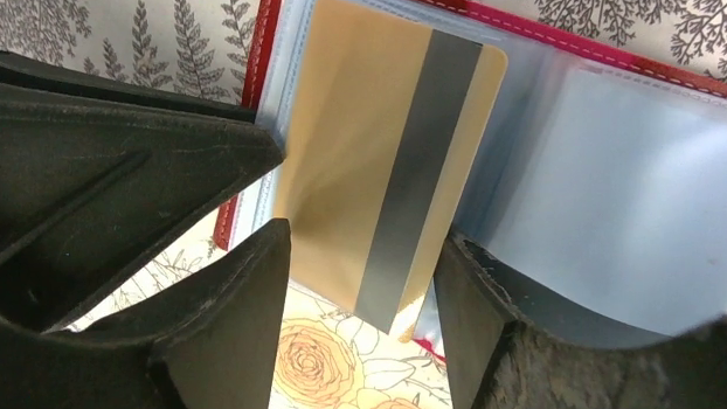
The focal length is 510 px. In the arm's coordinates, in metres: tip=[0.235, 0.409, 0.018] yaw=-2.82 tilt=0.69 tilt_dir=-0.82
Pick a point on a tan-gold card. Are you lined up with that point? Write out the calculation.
Tan-gold card: pixel (396, 89)
Where the gripper would land if it went straight down: (359, 232)
Offset right in the picture ≈ 0.013 m
Offset up in the picture ≈ 0.043 m
Picture right, in the arm's axes = (cos(yaw), sin(yaw)) = (cos(-2.82), sin(-2.82)) = (-0.949, -0.316)
Picture up, in the arm's axes = (-sin(yaw), cos(yaw)) = (0.316, -0.949)
Move = offset right × picture right + offset up × picture up = 0.013 × (-0.949, -0.316) + 0.043 × (0.316, -0.949) = (0.001, -0.045) m
Goal = tip + move = (0.235, 0.409) + (0.001, -0.045) = (0.236, 0.364) m
Length of the move = √(0.001² + (-0.045)²) = 0.045 m
Lined up (within 0.02 m)? 0.045 ≥ 0.02, so no
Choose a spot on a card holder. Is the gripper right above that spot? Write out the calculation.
Card holder: pixel (658, 196)
Where the gripper would land if it went straight down: (359, 232)
Offset right in the picture ≈ 0.076 m
Offset up in the picture ≈ 0.019 m
Picture right, in the arm's axes = (cos(yaw), sin(yaw)) = (cos(-2.82), sin(-2.82)) = (-0.949, -0.316)
Picture up, in the arm's axes = (-sin(yaw), cos(yaw)) = (0.316, -0.949)
Move = offset right × picture right + offset up × picture up = 0.076 × (-0.949, -0.316) + 0.019 × (0.316, -0.949) = (-0.066, -0.042) m
Goal = tip + move = (0.235, 0.409) + (-0.066, -0.042) = (0.169, 0.367) m
Length of the move = √((-0.066)² + (-0.042)²) = 0.078 m
Lined up (within 0.02 m)? 0.078 ≥ 0.02, so no
